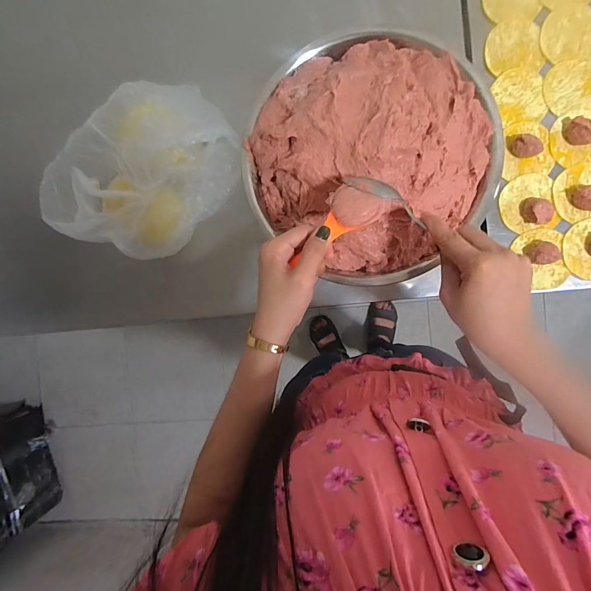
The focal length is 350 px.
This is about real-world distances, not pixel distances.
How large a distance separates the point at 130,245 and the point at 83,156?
11.7cm

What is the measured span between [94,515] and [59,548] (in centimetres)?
15.6

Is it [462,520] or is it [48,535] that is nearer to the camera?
[462,520]

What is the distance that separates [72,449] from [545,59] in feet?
5.912

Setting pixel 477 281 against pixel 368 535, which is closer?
pixel 368 535

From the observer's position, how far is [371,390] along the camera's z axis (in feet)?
1.165

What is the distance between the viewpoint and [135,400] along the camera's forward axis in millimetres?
1457

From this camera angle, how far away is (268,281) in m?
0.320

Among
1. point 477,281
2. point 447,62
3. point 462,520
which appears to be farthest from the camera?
point 447,62

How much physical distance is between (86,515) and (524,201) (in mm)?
1761

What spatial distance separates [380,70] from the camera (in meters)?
0.364

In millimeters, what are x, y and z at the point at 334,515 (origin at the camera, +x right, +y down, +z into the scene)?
(21, 118, 189)

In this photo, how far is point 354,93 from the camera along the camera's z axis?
365 millimetres

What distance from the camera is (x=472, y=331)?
0.988 feet

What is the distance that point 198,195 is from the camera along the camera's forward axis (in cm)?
47.3

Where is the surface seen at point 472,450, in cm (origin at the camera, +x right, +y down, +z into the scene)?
(11.4, 10.0, 22.6)

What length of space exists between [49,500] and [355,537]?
1616 mm

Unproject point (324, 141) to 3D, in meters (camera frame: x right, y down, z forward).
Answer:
(0.030, -0.158, 0.361)

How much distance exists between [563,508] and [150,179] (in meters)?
0.464

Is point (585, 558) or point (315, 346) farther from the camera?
point (315, 346)

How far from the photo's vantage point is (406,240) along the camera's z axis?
0.386m

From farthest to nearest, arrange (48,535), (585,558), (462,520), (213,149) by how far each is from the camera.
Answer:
(48,535)
(213,149)
(462,520)
(585,558)

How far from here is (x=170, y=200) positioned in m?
0.468
